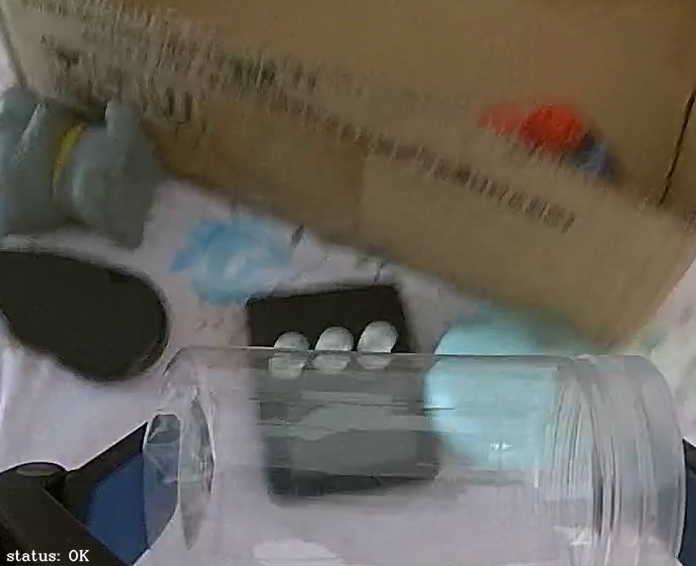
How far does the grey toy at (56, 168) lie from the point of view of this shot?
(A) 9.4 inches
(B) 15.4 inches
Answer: A
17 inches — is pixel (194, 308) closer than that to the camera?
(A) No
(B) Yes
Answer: B
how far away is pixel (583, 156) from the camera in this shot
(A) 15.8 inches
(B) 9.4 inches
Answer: B
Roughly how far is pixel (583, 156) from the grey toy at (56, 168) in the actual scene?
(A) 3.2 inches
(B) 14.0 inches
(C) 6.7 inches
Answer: C
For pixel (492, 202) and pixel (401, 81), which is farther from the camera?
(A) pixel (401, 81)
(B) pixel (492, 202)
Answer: A
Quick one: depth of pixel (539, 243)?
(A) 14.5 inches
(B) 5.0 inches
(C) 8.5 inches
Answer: C
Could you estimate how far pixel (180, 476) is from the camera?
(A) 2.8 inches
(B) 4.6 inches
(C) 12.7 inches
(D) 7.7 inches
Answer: B
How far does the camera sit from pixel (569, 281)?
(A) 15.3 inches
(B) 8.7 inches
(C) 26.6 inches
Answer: B
